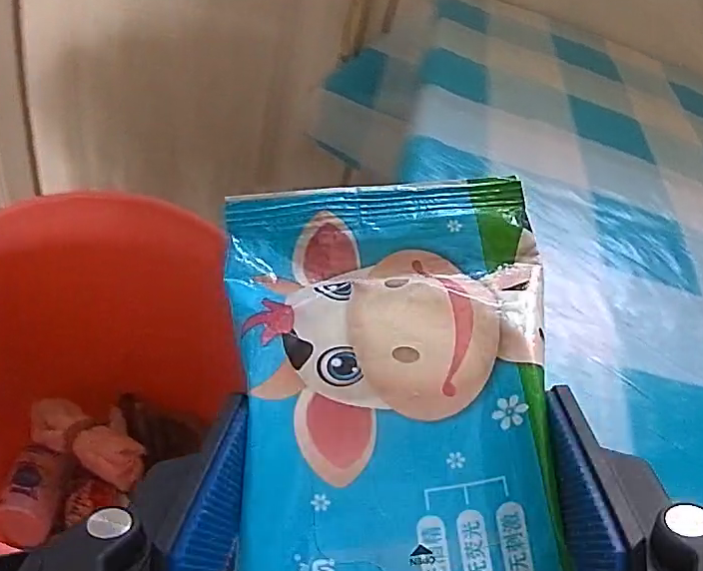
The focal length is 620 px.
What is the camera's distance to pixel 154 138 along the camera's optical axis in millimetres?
671

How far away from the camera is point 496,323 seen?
12.7 centimetres

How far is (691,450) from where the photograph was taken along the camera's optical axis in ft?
0.632

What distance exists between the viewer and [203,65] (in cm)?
59.1

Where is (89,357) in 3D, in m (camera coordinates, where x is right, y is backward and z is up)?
(-0.187, -0.406, -0.053)

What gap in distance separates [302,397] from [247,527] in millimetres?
28

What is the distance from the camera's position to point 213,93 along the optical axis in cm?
61.5

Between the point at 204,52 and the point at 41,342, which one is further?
the point at 204,52

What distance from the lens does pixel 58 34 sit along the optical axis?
58.9cm

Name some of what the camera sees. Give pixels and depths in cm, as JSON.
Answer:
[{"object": "cartoon cow", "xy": [412, 336], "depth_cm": 12.6}, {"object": "red bin", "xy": [40, 315], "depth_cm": 35.7}]

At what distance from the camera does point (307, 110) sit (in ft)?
1.997

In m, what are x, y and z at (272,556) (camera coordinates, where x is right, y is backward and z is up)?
(-0.015, -0.101, -0.048)

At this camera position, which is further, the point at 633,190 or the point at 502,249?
the point at 633,190

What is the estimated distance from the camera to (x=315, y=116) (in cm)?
59.5

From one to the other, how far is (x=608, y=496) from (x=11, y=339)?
1.216 ft

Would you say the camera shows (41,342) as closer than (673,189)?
No

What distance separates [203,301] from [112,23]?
39.3 cm

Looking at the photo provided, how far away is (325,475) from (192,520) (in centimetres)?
3.1
